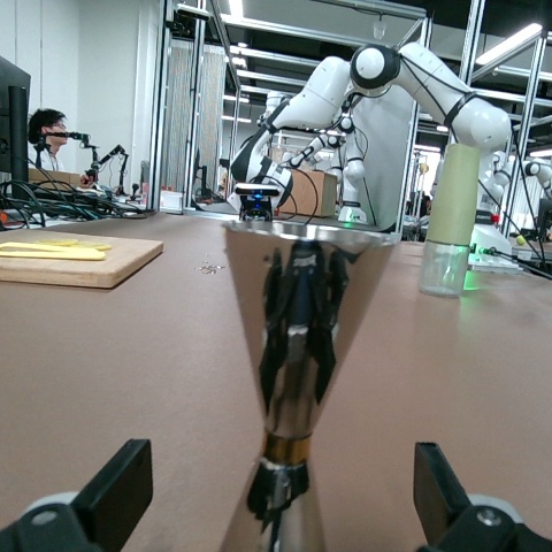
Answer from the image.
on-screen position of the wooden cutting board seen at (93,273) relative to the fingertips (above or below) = Above.
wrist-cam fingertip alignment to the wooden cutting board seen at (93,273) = Left by 23.1 cm, then up by 4.2 cm.
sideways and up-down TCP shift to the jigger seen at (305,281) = Right by 0.9 cm, then up by 6.7 cm.
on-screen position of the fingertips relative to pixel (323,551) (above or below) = Above.
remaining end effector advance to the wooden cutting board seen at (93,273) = 32.8 cm.
